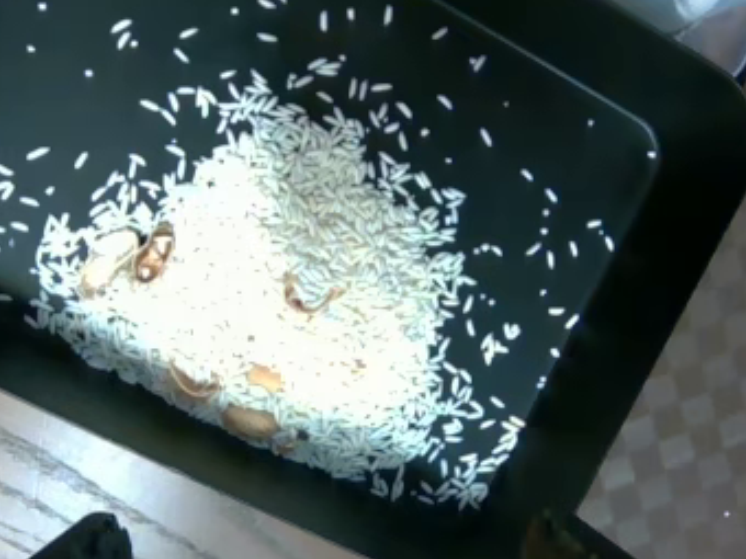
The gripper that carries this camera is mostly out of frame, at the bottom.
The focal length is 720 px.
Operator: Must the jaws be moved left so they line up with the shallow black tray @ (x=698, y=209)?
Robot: Nope
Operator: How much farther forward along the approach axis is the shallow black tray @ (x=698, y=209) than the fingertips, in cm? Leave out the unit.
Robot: 15.7
